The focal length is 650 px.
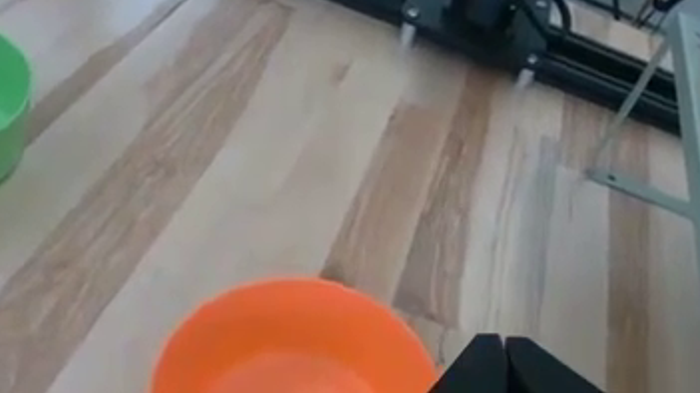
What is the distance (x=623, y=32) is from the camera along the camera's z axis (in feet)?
2.154

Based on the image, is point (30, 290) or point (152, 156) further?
point (152, 156)

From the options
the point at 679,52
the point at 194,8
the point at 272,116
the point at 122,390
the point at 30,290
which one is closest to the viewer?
the point at 122,390

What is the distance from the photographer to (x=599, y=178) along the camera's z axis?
0.479m

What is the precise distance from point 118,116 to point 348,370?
0.716 ft

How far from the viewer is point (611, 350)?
14.39 inches

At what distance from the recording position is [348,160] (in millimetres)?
438

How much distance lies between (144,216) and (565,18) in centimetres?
40.9

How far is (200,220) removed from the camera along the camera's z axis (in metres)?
0.379

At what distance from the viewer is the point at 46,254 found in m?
0.345

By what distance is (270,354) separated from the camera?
1.041 feet

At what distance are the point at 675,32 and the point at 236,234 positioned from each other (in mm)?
291

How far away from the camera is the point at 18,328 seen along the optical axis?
314 mm

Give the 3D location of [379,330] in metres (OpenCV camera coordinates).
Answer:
(0.015, 0.063, 0.303)

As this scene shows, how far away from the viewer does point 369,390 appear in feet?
1.030

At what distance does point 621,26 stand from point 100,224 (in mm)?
548

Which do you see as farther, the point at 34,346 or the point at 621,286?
the point at 621,286

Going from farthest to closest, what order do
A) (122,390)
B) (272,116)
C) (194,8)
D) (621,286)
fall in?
(194,8) → (272,116) → (621,286) → (122,390)

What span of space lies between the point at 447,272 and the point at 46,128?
246 mm

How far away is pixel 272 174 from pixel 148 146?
73 mm

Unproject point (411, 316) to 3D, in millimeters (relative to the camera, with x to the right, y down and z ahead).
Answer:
(35, 67, 357)

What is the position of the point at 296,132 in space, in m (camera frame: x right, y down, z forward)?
(-0.034, -0.041, 0.447)

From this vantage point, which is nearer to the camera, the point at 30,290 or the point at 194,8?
the point at 30,290
